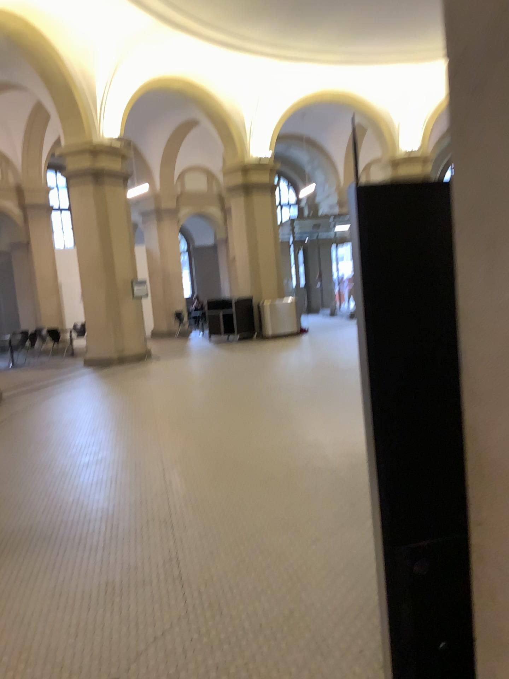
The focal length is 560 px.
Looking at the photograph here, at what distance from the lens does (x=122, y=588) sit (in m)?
2.94

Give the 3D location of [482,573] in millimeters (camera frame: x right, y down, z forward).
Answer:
(451, 468, 1122)

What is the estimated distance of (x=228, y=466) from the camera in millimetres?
4754

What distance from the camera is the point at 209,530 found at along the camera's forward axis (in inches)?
140

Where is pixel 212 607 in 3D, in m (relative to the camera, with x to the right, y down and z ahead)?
(-0.21, 1.29, 2.70)

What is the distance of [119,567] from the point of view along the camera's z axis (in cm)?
317

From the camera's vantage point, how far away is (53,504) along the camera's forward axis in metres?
4.21

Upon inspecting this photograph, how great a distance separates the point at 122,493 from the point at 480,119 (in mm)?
3955

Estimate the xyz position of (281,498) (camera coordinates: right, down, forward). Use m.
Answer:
(0.18, 1.13, 3.98)

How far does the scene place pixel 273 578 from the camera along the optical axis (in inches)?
115

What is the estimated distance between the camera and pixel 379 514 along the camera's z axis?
70.8 inches

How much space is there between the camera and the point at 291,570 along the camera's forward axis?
298cm

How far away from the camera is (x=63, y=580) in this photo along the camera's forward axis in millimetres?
3072

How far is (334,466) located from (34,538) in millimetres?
2281
